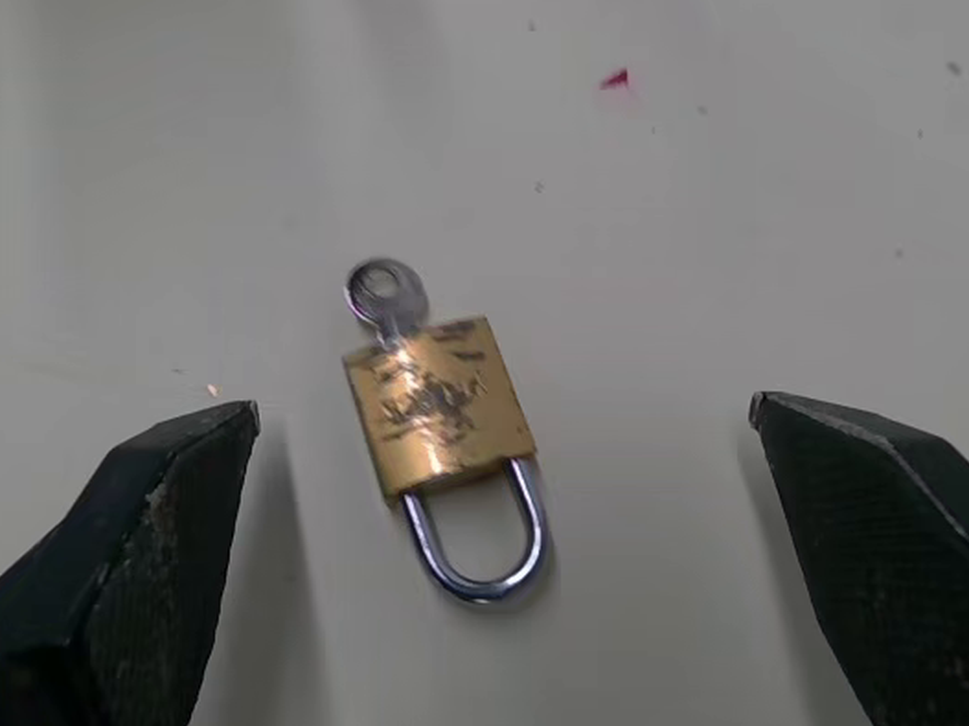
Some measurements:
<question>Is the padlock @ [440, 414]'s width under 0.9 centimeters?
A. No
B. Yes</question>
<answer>A.</answer>
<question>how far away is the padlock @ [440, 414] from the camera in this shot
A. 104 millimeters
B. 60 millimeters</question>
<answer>A.</answer>
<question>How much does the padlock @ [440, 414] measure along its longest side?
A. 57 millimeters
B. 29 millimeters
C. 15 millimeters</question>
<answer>A.</answer>
